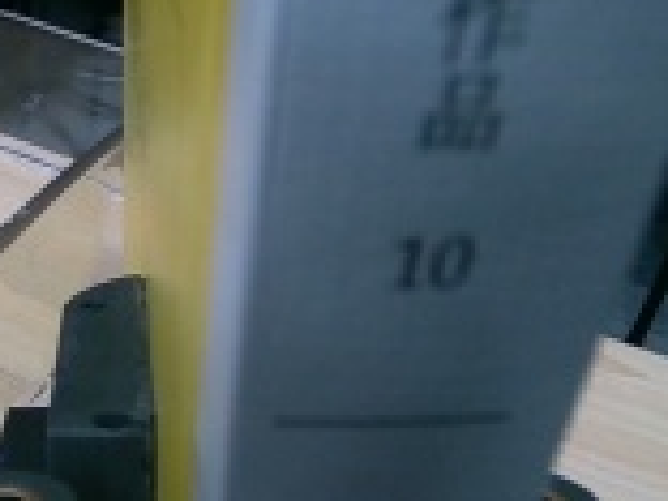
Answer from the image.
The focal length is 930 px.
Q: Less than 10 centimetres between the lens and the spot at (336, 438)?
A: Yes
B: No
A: A: Yes
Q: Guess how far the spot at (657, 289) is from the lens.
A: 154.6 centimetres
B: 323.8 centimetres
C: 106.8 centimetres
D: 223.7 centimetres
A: A: 154.6 centimetres
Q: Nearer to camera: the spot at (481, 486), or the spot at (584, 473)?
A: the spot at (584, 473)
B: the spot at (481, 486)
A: B: the spot at (481, 486)
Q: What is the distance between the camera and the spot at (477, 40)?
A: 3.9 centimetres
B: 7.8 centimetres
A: A: 3.9 centimetres
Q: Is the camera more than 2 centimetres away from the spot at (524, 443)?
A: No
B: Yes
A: B: Yes
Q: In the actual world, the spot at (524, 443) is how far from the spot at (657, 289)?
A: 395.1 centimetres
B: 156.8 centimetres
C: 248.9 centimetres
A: B: 156.8 centimetres
